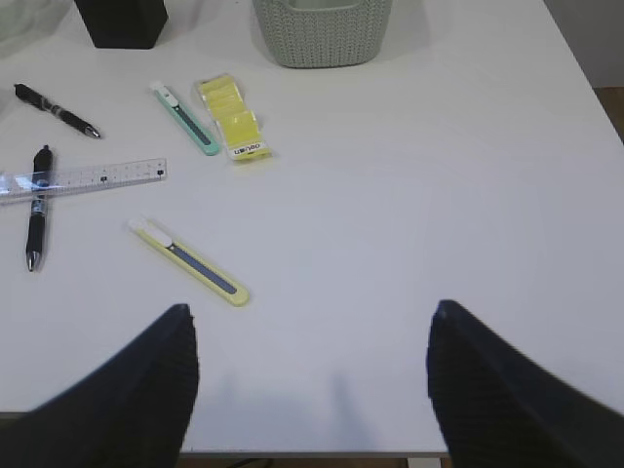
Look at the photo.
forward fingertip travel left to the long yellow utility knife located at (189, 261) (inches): 9.2
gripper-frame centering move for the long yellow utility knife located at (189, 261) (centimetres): 9.1 to the left, 11.7 down
